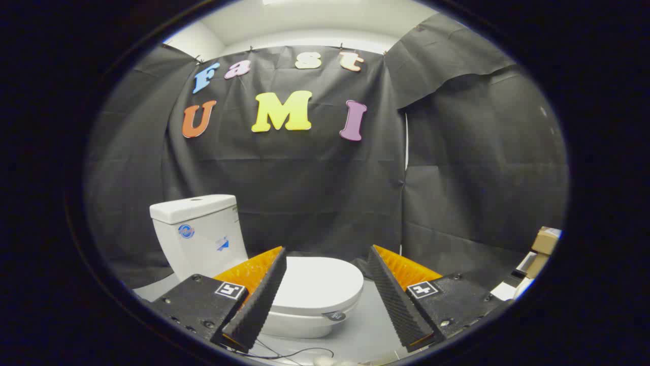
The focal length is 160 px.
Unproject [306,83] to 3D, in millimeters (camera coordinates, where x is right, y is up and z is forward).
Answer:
(-154, 796, 894)

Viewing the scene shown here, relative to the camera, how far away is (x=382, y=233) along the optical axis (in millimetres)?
1100

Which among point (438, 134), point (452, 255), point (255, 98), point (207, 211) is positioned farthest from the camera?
point (255, 98)

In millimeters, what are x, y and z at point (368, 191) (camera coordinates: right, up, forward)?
(264, -47, 1094)

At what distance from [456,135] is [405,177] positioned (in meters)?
0.487

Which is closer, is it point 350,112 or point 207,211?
point 207,211

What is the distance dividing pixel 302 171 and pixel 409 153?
0.706 meters

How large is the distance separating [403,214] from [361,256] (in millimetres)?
516

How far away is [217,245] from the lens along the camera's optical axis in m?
0.421

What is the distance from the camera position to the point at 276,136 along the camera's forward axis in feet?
3.080

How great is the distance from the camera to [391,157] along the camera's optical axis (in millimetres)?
1000

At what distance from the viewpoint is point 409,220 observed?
0.942 metres

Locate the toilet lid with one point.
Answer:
(317, 284)

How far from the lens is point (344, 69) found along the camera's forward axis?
0.907m

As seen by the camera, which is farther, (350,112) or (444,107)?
(350,112)

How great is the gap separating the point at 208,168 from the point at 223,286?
1.149m

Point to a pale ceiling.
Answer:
(304, 25)

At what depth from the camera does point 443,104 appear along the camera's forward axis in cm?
58.9

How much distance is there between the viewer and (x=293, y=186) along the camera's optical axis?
3.477ft
